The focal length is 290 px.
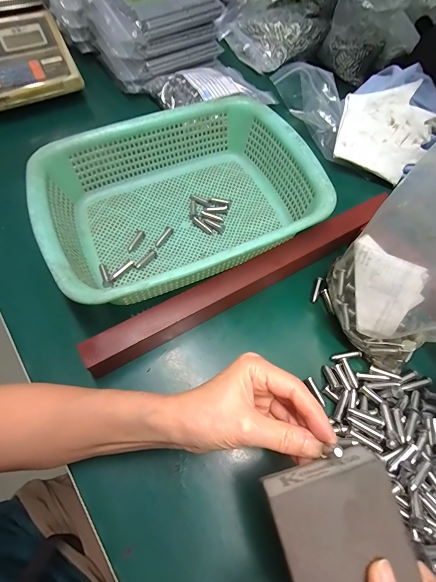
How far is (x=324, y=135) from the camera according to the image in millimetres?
455

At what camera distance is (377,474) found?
0.168 m

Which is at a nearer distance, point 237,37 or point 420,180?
point 420,180

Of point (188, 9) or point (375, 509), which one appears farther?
point (188, 9)

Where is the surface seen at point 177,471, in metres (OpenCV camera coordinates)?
(-0.036, 0.158, 0.259)

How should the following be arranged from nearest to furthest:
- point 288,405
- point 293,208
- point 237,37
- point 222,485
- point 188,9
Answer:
1. point 288,405
2. point 222,485
3. point 293,208
4. point 188,9
5. point 237,37

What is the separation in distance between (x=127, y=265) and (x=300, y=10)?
58.5 cm

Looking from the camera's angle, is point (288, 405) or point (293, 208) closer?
point (288, 405)

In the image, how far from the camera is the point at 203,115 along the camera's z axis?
376 millimetres

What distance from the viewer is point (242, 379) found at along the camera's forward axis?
0.210 m

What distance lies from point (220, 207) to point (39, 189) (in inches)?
8.11

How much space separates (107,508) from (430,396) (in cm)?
31.1

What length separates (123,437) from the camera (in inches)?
8.71

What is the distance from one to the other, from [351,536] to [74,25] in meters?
0.737

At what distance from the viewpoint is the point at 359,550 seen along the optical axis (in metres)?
0.161

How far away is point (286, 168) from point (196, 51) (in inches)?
12.51

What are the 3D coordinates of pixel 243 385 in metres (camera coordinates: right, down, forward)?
(0.018, 0.066, 0.208)

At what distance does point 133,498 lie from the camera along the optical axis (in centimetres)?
24.4

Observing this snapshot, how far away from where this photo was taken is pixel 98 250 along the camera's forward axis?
13.88 inches

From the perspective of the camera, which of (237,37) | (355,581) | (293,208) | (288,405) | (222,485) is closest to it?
(355,581)

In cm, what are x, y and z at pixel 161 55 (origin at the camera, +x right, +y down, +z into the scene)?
(-9.3, -38.5, 48.2)

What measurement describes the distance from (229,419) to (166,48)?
562 millimetres

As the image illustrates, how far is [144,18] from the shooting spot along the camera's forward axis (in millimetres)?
440
